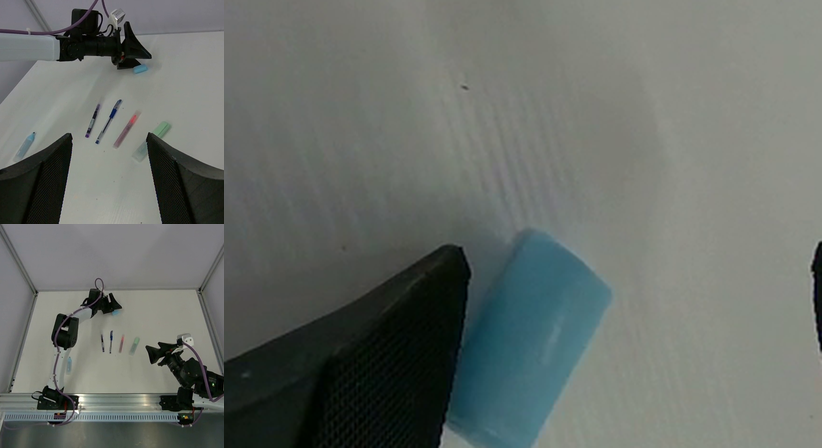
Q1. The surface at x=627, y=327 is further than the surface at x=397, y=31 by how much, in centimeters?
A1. Approximately 4.1 centimeters.

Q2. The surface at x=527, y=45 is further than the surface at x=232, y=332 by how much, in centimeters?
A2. Approximately 2.9 centimeters.

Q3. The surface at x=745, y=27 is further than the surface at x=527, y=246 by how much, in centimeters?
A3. Approximately 4.7 centimeters.

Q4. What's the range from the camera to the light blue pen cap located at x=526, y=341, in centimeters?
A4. 14.7 centimeters.

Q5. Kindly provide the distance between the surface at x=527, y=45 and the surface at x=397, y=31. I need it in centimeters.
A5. Roughly 3.0 centimeters in a straight line.

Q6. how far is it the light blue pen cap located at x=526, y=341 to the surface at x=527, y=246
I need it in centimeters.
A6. Estimated: 2.1 centimeters.

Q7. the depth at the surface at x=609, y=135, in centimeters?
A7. Estimated at 17.7 centimeters.

